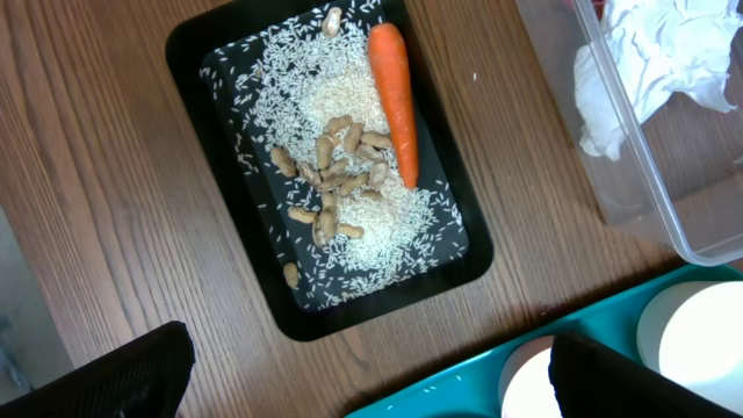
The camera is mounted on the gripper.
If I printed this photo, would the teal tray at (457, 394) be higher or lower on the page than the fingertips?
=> lower
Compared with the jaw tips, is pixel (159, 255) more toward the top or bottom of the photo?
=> top
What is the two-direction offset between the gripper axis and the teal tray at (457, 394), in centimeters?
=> right 7.9 cm / down 23.4 cm
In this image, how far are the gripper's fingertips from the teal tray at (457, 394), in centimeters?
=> 29.8 cm
